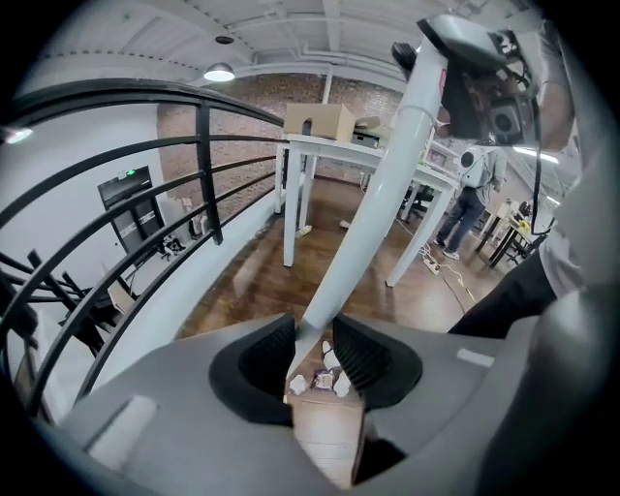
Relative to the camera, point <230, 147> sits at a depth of 3.12 meters.
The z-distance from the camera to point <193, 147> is 3.14 meters.
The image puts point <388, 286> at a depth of 0.94 meters.
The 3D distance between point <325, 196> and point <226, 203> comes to 3.39 meters.
